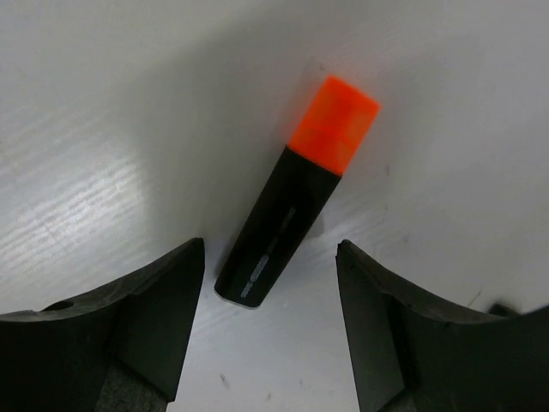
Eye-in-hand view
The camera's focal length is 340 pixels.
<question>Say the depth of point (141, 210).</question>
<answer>5.5 inches</answer>
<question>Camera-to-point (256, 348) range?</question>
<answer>6.8 inches</answer>
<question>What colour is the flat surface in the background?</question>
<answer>The surface is light grey or off-white.</answer>
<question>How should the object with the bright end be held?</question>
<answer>Gently, across its narrow body</answer>
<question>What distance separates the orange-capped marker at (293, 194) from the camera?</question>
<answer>5.4 inches</answer>
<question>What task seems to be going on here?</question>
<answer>Picking up or placing a marker</answer>
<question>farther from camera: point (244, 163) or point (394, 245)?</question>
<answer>point (394, 245)</answer>
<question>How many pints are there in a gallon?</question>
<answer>Eight pints</answer>
